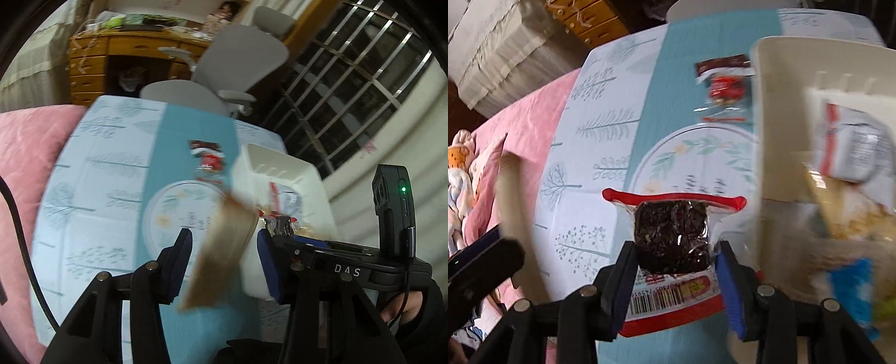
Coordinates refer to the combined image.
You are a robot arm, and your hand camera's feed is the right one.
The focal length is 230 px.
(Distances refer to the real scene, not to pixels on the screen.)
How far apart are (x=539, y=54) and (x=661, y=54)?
132.9 cm

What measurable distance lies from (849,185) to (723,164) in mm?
151

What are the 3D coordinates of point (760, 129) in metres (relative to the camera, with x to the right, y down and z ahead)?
(0.073, -0.044, 0.178)

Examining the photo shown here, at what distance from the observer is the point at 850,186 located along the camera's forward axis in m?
0.171

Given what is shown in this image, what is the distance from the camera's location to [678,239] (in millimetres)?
112

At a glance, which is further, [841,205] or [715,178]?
[715,178]

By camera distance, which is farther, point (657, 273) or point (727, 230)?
point (727, 230)

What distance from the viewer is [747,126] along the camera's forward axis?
275mm

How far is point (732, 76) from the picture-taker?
0.277 metres

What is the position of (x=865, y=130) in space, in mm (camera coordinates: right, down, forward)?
(157, -43, 134)

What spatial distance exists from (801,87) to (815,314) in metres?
0.273

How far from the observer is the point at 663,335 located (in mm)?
238

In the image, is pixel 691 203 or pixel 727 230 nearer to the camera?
pixel 691 203

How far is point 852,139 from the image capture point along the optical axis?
142mm

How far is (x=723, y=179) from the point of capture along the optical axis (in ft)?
0.880

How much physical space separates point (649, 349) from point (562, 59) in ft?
5.237

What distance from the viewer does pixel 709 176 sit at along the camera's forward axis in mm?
277

